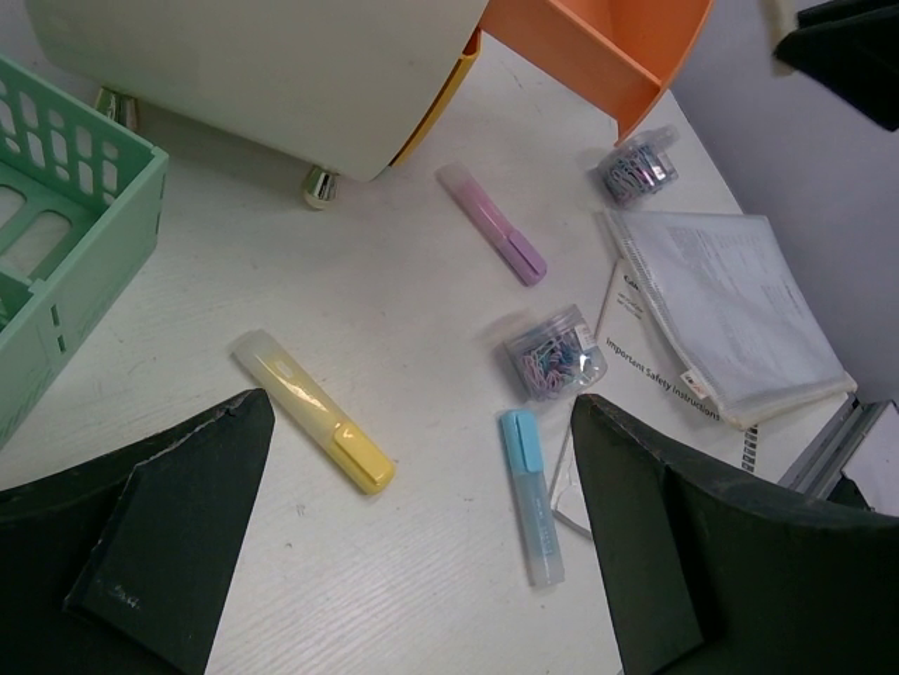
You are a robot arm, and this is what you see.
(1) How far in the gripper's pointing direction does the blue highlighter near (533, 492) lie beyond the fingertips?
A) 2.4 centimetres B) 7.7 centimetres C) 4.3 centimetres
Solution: B)
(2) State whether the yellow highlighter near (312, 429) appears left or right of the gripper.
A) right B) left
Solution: B)
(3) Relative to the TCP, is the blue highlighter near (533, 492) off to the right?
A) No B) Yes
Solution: B)
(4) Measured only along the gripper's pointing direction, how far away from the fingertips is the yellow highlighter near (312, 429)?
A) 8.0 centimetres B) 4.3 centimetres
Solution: A)
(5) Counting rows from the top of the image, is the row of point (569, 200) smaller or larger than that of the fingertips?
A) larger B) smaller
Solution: B)
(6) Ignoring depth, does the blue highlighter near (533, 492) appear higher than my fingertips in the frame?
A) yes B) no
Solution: B)
